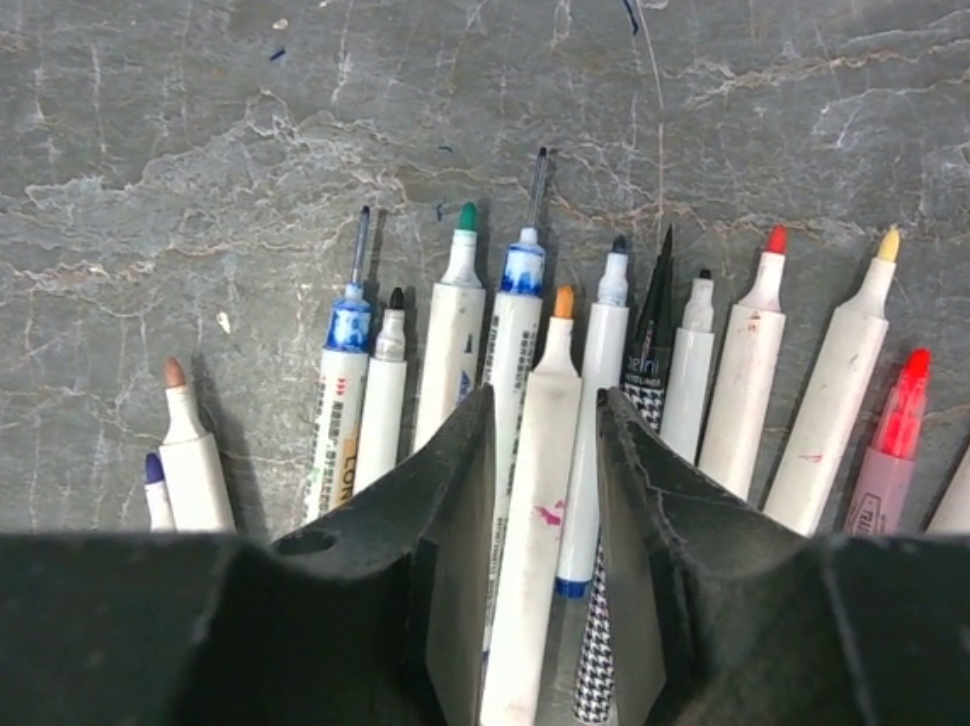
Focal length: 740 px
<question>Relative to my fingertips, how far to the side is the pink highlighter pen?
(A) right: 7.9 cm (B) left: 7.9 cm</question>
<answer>(A) right: 7.9 cm</answer>
